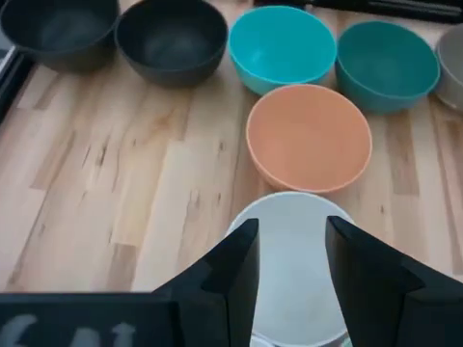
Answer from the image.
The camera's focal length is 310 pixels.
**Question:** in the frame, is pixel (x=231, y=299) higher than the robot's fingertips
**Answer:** No

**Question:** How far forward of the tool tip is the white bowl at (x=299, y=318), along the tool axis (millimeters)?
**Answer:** Roughly 176 mm

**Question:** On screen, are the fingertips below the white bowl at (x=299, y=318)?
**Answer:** No

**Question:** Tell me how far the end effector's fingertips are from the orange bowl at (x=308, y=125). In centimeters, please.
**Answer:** Roughly 34.2 cm

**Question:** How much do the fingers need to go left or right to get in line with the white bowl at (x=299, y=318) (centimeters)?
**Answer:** Right: 3.0 cm

